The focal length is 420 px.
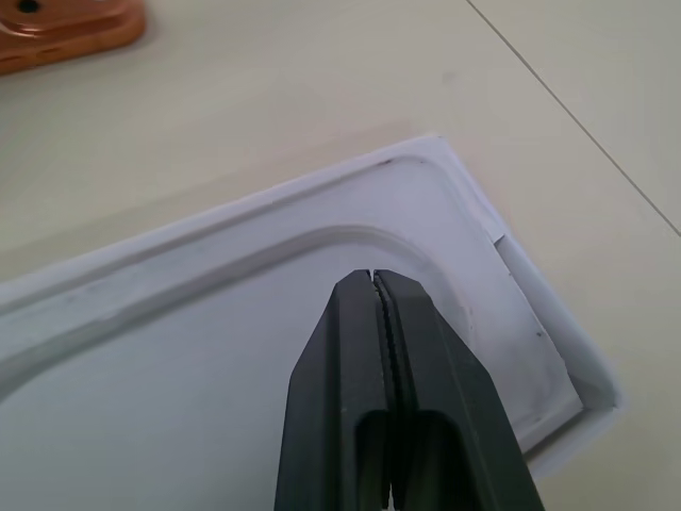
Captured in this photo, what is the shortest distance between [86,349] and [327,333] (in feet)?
0.185

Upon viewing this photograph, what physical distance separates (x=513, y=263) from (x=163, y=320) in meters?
0.099

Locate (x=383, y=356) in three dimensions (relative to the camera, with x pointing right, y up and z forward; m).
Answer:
(0.008, -0.016, 0.066)

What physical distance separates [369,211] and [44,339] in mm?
85

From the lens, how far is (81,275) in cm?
9.7

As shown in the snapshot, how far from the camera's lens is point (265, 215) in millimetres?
118

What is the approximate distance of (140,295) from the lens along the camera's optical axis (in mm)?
97

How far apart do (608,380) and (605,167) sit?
0.334 feet

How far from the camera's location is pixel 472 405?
2.35 inches

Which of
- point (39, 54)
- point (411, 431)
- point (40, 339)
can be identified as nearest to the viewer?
point (411, 431)

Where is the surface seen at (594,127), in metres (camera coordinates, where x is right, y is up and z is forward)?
(0.116, 0.057, 0.185)

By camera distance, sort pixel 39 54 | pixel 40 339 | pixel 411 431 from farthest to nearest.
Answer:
pixel 39 54, pixel 40 339, pixel 411 431

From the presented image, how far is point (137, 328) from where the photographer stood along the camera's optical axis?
0.094m

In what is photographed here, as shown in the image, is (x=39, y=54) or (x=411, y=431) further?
(x=39, y=54)

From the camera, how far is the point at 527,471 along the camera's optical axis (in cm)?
5.5

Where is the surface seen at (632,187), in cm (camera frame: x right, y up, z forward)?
(12.4, 2.8, 17.3)

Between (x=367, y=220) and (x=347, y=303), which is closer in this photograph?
(x=347, y=303)

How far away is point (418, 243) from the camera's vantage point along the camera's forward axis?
0.117 metres

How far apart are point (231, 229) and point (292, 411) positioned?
62 mm

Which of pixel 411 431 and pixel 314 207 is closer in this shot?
pixel 411 431

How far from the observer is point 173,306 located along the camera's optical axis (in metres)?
0.098

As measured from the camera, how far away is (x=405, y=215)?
12.1 centimetres

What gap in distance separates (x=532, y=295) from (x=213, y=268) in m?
0.089
